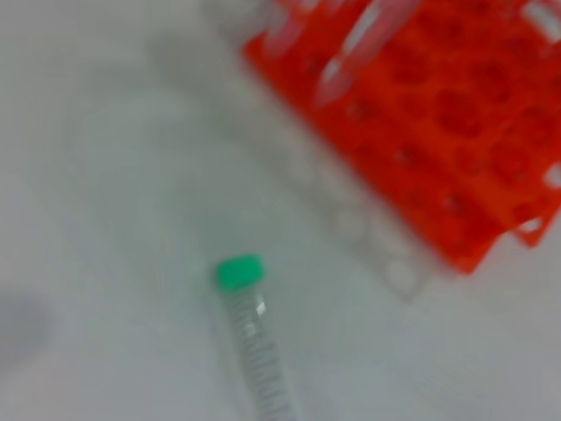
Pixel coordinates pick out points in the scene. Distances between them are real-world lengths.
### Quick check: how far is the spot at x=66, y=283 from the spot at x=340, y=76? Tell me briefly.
roughly 15.3 centimeters

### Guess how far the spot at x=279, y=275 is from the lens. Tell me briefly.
It's about 28.7 centimeters away.

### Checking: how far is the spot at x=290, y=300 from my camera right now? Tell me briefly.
Depth: 28.4 centimeters.

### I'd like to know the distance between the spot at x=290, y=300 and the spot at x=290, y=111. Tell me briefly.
About 10.3 centimeters.

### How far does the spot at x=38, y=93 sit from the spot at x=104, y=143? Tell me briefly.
Best guess: 3.6 centimeters.

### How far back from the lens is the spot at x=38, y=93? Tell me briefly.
The camera is 27.5 centimeters from the spot at x=38, y=93.

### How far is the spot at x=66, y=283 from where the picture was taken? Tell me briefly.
The spot at x=66, y=283 sits about 24.7 centimeters away.

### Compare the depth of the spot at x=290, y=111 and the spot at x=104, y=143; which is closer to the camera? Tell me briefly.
It's the spot at x=104, y=143.

